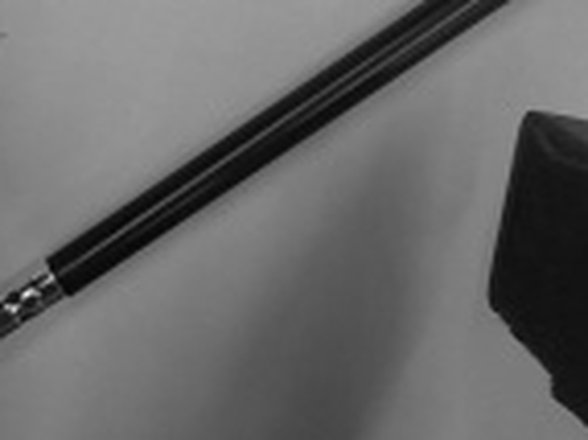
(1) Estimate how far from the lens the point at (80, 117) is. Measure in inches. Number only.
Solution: 4.4
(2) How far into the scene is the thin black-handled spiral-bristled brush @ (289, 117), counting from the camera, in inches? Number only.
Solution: 4.6
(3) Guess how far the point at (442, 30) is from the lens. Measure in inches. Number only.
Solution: 4.6
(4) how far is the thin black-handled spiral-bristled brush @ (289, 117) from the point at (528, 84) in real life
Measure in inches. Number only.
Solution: 1.2
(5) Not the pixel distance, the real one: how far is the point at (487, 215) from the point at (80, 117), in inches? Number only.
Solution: 2.1
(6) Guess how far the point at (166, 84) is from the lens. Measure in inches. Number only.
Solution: 4.5
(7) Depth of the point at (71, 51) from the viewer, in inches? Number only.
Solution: 4.4
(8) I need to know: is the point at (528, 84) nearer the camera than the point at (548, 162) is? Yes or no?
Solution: No
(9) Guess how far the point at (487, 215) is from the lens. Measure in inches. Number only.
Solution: 4.9
